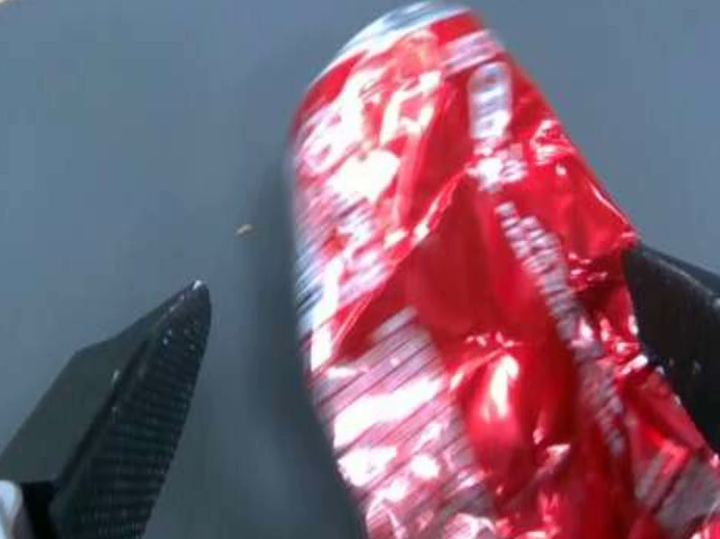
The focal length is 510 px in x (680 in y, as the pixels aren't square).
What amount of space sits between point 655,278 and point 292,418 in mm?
104

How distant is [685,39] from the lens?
0.545ft

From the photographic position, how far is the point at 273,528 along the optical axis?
5.94 inches

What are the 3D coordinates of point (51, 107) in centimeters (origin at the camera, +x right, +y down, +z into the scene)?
(-12.8, -5.1, 20.8)

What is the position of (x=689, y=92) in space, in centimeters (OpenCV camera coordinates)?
(10.9, -4.4, 16.1)

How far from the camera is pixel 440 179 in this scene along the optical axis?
0.453 ft

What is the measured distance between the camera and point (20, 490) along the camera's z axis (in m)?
0.07

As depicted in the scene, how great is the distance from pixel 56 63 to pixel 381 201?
0.16m

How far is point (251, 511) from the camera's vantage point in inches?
6.02

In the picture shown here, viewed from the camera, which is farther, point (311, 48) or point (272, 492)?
point (311, 48)

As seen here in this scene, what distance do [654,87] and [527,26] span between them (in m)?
0.04

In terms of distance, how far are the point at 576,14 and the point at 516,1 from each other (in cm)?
2.1

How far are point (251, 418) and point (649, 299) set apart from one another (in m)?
0.11

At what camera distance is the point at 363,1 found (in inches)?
7.64

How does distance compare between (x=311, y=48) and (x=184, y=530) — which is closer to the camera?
(x=184, y=530)

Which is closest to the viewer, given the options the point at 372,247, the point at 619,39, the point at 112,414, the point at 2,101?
the point at 112,414

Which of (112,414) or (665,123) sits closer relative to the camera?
(112,414)

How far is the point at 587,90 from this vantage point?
167 mm

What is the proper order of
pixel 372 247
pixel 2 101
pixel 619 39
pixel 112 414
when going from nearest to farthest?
pixel 112 414
pixel 372 247
pixel 619 39
pixel 2 101

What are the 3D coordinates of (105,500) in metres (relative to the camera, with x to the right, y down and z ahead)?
(-0.040, 0.027, 0.082)

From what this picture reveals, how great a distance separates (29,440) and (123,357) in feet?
0.06

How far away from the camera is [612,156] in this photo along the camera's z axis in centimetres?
16.0

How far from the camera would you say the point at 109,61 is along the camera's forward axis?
209 millimetres
